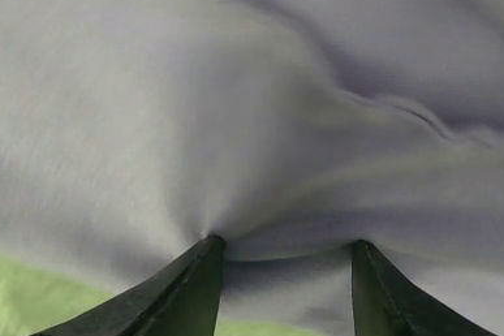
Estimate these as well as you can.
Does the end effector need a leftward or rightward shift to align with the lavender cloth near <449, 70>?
right
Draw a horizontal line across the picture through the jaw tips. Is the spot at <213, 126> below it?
No.
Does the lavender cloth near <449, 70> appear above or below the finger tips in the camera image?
The lavender cloth near <449, 70> appears above the finger tips in the camera image.
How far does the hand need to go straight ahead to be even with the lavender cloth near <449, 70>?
Looks like 24 millimetres.
